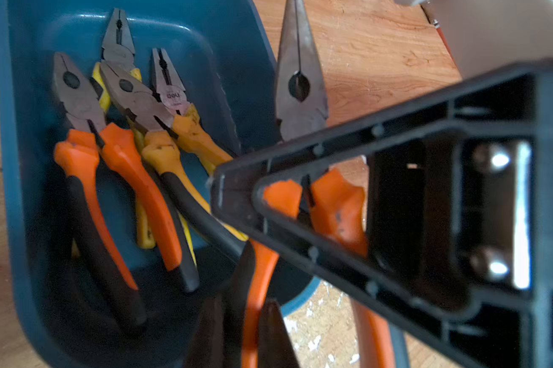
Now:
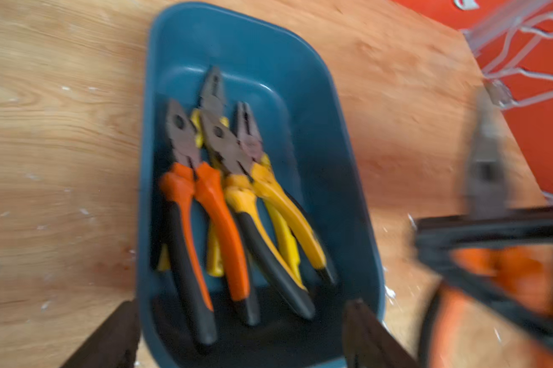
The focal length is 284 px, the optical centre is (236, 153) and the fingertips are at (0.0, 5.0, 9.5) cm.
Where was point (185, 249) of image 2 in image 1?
[94, 228]
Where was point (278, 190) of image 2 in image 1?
[206, 141]
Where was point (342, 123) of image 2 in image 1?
[269, 54]
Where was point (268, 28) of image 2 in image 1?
out of view
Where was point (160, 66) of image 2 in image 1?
[37, 13]
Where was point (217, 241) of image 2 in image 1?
[143, 209]
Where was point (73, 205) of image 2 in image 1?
out of view
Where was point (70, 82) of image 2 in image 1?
out of view
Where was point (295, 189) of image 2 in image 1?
[230, 137]
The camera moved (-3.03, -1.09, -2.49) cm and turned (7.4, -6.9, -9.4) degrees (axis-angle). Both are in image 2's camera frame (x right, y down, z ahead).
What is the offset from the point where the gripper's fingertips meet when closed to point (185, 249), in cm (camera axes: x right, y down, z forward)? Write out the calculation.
Match in image 1: (94, 228)
Lens distortion: small
Without the rotation = (94, 228) rotated by (-7.4, 6.9, 9.4) degrees = (117, 242)
Parallax in x = 117 − 185 = -68 px
Pixels from centre = 117 − 236 = -119 px
Depth = (focal length × move right − pixels from centre × move ahead) / parallax = (284 × (-3.03) − (-119) × (-2.49)) / (-68) = (-860.52 − 296.31) / (-68) = -1156.83 / (-68) = 17.0 cm
Right of the camera ≈ -3.1 cm
Down from the camera ≈ 5.4 cm
Offset = (right, down, depth) − fingertips = (-3.1, 5.4, 17.0) − (0.0, 5.0, 9.5) = (-3.1, 0.4, 7.5) cm
Would closing now pinch that exact spot? no
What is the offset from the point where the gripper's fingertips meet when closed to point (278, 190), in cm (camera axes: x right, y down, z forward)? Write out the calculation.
Match in image 1: (206, 141)
Lens distortion: small
Without the rotation = (206, 141) rotated by (-7.4, 6.9, 9.4) degrees = (240, 176)
Parallax in x = 240 − 278 = -38 px
Pixels from centre = 240 − 236 = 4 px
Depth = (focal length × move right − pixels from centre × move ahead) / parallax = (284 × (-3.03) − 4 × (-2.49)) / (-38) = (-860.52 − (-9.96)) / (-38) = -850.56 / (-38) = 22.4 cm
Right of the camera ≈ 3.3 cm
Down from the camera ≈ 2.7 cm
Offset = (right, down, depth) − fingertips = (3.3, 2.7, 22.4) − (0.0, 5.0, 9.5) = (3.3, -2.3, 12.9) cm
Would closing now pinch that exact spot? no
